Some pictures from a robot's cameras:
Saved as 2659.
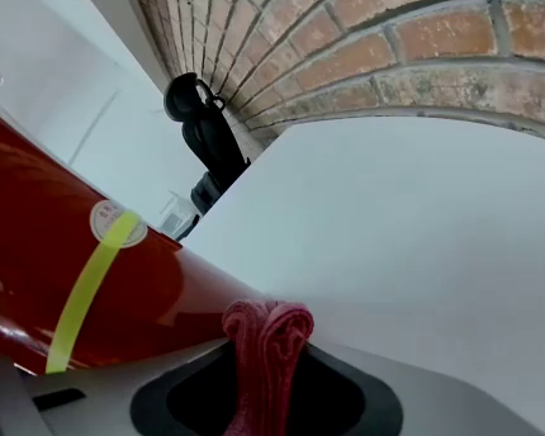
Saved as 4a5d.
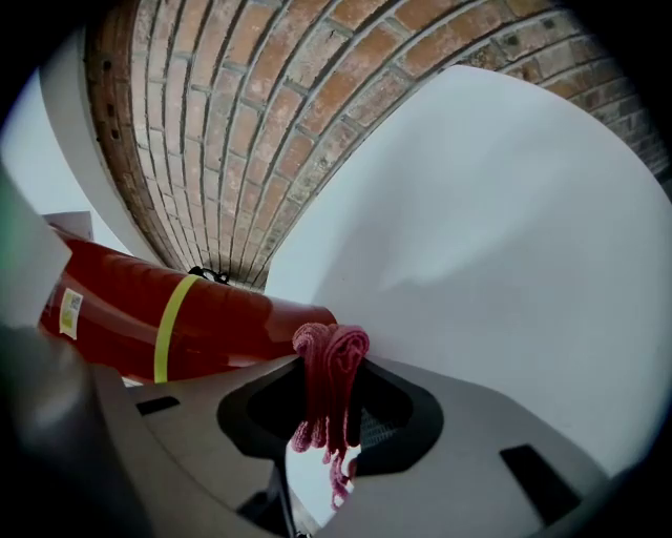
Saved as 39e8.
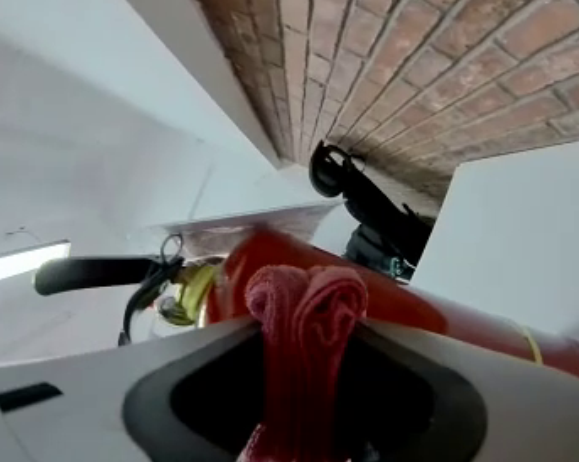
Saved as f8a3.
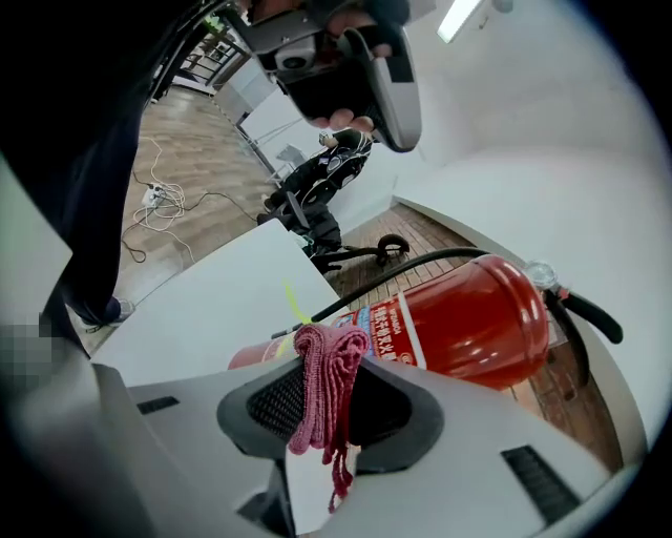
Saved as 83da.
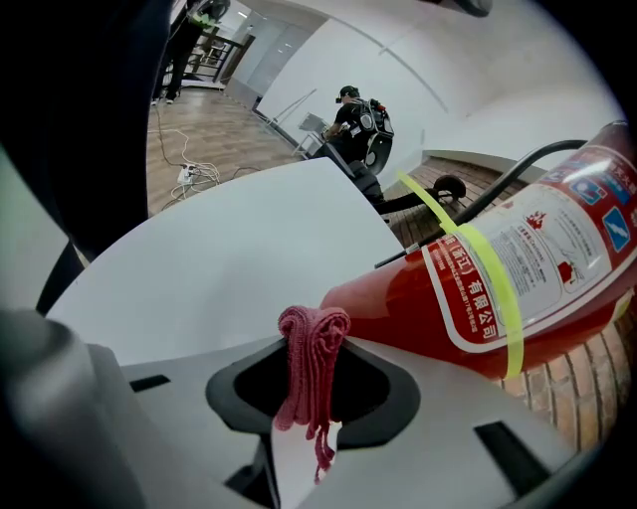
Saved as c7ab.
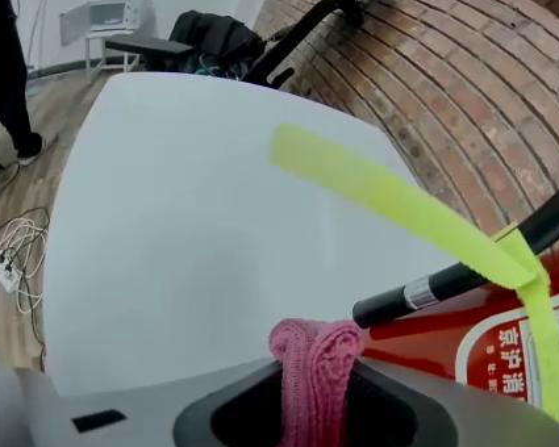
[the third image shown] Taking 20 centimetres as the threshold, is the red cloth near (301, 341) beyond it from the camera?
No

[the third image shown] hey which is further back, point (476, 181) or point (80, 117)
Point (80, 117)

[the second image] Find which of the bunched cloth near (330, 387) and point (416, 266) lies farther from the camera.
Point (416, 266)

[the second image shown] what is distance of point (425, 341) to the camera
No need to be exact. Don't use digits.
Nine centimetres

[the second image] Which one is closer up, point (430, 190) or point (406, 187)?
Point (430, 190)

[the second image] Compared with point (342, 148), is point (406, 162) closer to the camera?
Yes

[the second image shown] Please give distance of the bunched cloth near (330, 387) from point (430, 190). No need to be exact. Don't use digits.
Sixteen centimetres

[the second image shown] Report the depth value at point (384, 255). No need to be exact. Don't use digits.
Fourteen centimetres

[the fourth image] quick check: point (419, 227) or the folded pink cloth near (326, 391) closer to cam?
The folded pink cloth near (326, 391)

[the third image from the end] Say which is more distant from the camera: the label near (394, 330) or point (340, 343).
The label near (394, 330)

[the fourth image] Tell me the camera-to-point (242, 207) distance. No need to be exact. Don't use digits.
One hundred forty-nine centimetres

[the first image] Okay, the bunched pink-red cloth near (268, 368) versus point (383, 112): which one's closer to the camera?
The bunched pink-red cloth near (268, 368)

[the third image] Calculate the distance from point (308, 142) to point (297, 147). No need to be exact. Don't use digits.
Thirty-one centimetres

